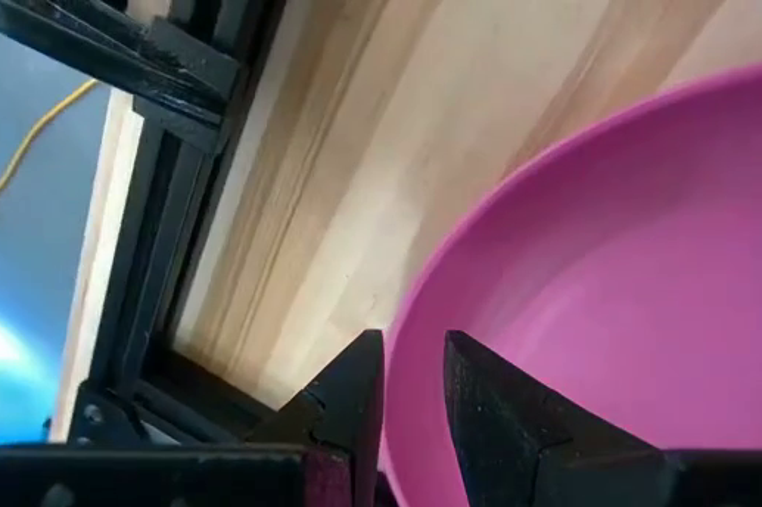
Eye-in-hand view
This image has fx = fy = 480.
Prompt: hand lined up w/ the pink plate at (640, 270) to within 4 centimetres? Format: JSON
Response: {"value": false}

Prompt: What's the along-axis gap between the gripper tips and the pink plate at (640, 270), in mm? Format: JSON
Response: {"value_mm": 25}

